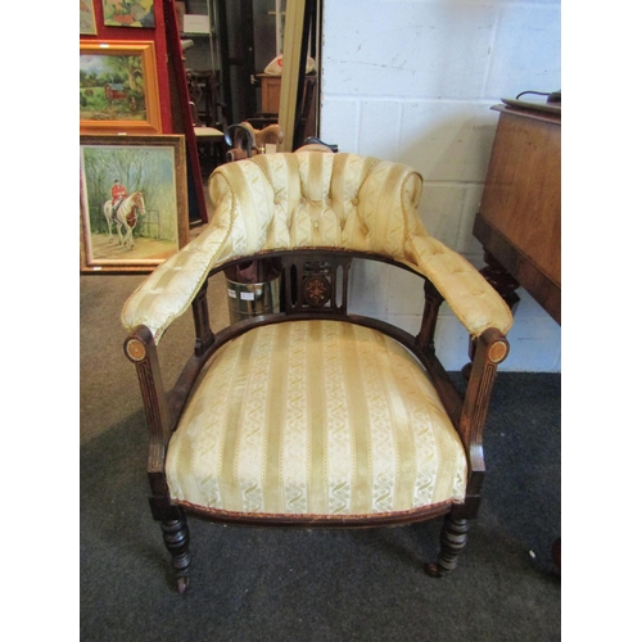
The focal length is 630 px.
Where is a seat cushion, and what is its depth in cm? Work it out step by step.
Location: (315, 428)
Endpoints: (179, 425), (456, 433)
Apparent size = √((456 − 179)² + (433 − 425)²) = 277 px
True size ≈ 46.1 cm
Distance = focal length × true size / apparent size = 630 × 46.1 / 277 = 104.8 cm
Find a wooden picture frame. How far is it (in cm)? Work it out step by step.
Location: (140, 203)
Endpoints: (122, 272), (140, 136)
Apparent size = √((140 − 122)² + (272 − 136)²) = 137 px
True size ≈ 53.6 cm
Distance = focal length × true size / apparent size = 630 × 53.6 / 137 = 246.5 cm
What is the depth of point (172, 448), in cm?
103.2
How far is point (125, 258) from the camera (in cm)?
248.7
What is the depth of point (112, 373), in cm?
181.0
